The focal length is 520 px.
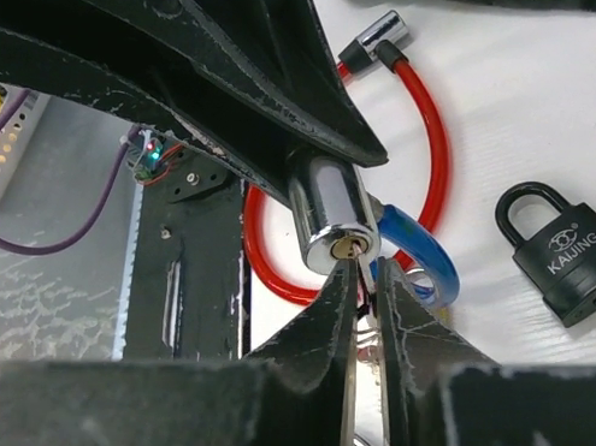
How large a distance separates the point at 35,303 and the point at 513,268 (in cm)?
44.6

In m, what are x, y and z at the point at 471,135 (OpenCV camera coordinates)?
(0.124, -0.063, 0.356)

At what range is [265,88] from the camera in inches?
6.40

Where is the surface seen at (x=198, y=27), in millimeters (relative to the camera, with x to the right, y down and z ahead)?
(-28, -56, 151)

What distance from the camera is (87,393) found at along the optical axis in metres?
0.036

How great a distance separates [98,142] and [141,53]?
0.465 meters

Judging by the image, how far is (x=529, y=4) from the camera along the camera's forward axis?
0.363 metres

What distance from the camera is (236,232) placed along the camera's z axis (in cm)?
43.7

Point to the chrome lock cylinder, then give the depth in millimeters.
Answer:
(330, 221), 150 millimeters

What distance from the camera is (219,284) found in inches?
16.66

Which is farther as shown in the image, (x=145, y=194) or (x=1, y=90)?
(x=1, y=90)

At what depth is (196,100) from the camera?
17.5 cm

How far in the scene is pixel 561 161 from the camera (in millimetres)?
313

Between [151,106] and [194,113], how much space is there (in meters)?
0.014

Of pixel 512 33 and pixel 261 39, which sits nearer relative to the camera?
pixel 261 39

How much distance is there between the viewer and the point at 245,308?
402 mm

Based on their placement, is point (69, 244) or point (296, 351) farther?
point (69, 244)

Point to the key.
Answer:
[363, 277]

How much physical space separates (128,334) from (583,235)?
1.167 ft
